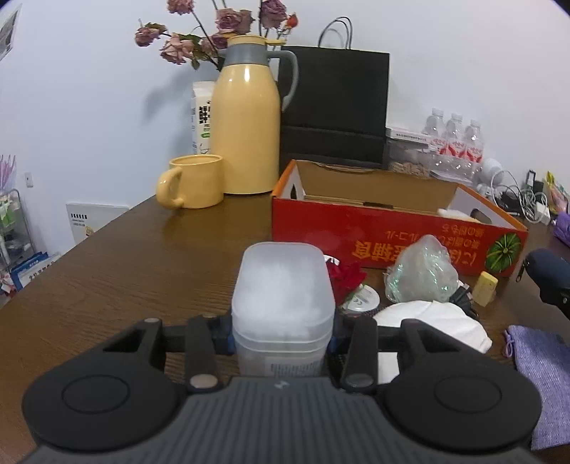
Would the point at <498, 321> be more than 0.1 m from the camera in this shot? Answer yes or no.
yes
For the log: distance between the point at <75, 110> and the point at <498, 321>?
approximately 1.288 m
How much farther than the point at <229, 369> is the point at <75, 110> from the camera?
approximately 0.555 m
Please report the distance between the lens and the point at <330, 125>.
approximately 0.551 m
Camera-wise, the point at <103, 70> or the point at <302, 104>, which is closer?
the point at <302, 104>
